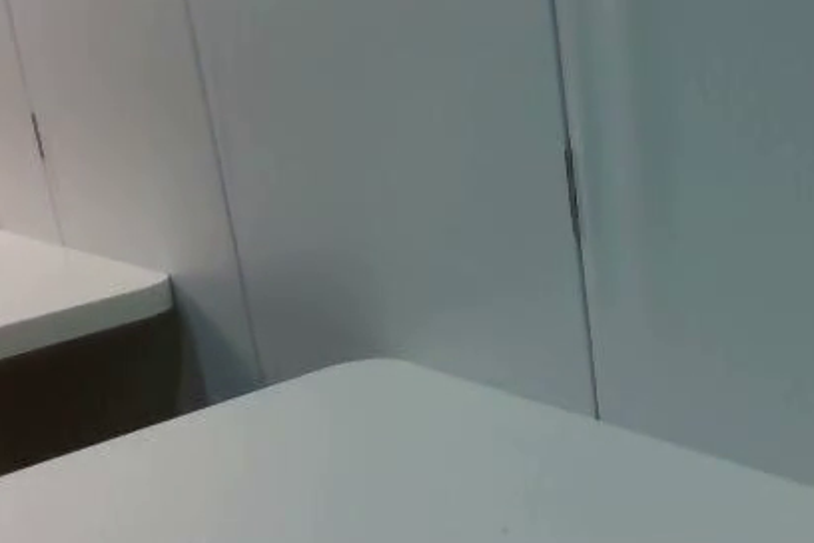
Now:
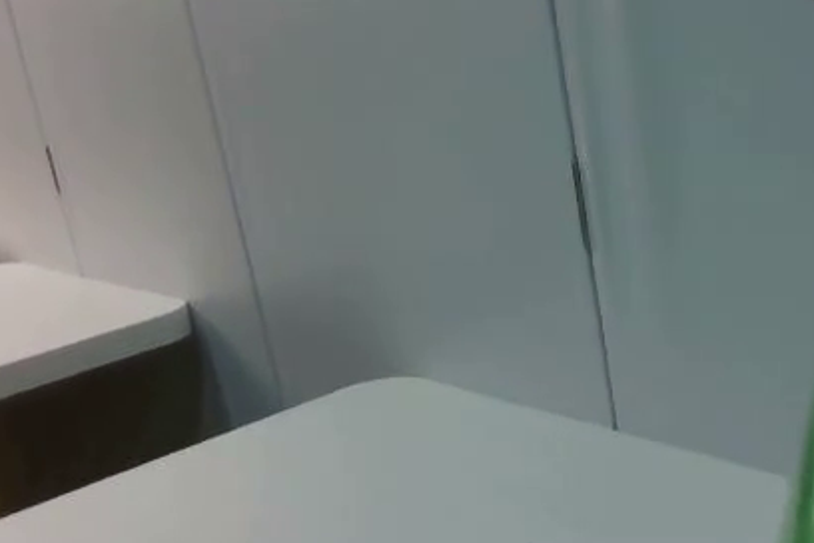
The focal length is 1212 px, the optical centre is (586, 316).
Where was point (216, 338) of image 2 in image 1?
[197, 312]
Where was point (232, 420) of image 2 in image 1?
[210, 392]
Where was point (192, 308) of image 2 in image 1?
[173, 282]
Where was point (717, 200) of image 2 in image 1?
[707, 195]
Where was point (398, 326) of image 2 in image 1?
[382, 308]
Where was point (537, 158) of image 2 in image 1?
[530, 146]
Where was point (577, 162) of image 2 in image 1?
[570, 152]
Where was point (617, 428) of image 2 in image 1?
[600, 418]
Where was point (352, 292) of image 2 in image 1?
[337, 272]
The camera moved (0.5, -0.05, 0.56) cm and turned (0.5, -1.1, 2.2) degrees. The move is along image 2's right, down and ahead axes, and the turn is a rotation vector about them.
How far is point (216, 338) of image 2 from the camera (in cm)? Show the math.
Same point in image 1: (197, 312)
Lens distortion: small
With the camera's turn undone = (197, 312) rotated by (-0.5, 1.1, -2.2) degrees = (223, 337)
Parallax in x = 223 - 216 = 7 px, too small to triangulate
Depth by eye ≈ 96.6 cm
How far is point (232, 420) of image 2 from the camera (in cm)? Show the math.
Same point in image 1: (210, 392)
Lens distortion: small
With the camera's turn undone = (210, 392) rotated by (-0.5, 1.1, -2.2) degrees = (238, 416)
Parallax in x = 238 - 232 = 6 px, too small to triangulate
Depth by eye ≈ 99.0 cm
